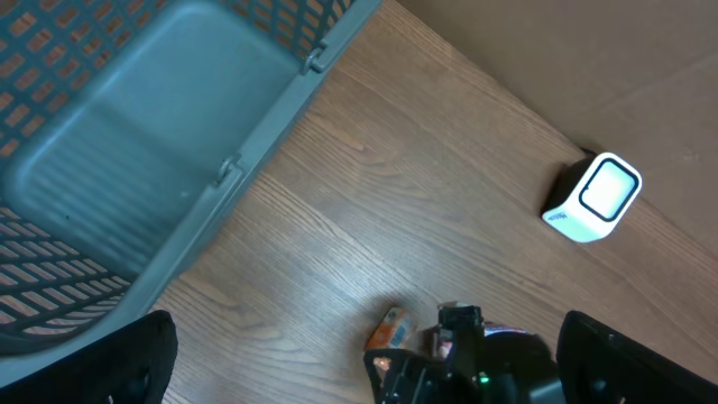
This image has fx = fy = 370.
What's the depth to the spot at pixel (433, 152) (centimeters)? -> 58.3
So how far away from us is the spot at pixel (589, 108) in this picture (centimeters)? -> 58.6
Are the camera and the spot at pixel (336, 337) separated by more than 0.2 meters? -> yep
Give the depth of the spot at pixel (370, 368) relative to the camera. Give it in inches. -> 16.3
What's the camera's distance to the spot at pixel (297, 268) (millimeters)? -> 498
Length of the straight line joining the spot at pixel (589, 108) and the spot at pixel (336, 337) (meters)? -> 0.534
